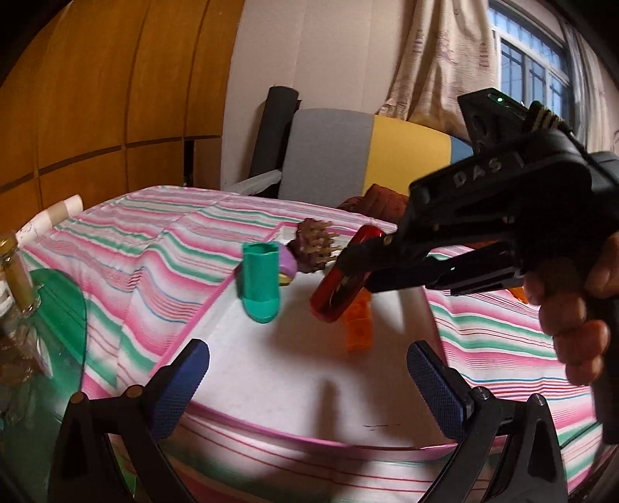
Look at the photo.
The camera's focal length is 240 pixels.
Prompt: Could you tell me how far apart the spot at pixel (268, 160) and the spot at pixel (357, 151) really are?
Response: Roughly 454 millimetres

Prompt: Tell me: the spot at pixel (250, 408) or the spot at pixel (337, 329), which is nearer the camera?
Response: The spot at pixel (250, 408)

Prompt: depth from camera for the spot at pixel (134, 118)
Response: Roughly 582 millimetres

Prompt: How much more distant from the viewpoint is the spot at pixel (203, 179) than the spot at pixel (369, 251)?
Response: Roughly 1094 millimetres

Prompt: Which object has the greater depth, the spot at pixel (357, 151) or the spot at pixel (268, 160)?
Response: The spot at pixel (268, 160)

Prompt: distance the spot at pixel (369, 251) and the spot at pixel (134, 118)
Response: Roughly 1004 millimetres

